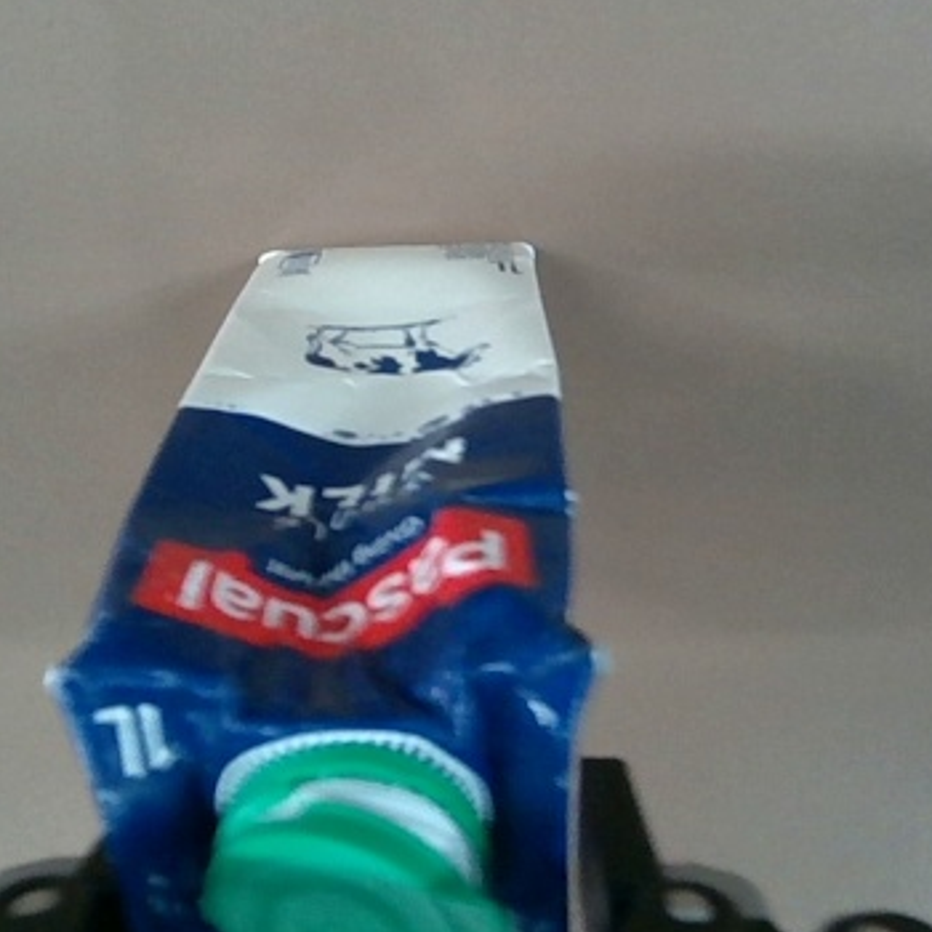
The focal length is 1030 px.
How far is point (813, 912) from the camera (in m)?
0.39
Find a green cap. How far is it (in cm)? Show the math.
Location: (344, 877)
Edges: (209, 874), (483, 874)
Span in the image = 483 - 209 = 274 px
Actual span ~ 3.0 cm
Depth = focal length * actual span / span in the image = 1030 * 3.0 / 274 = 11.3 cm
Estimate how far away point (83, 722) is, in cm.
11.3
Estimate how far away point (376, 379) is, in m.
0.21
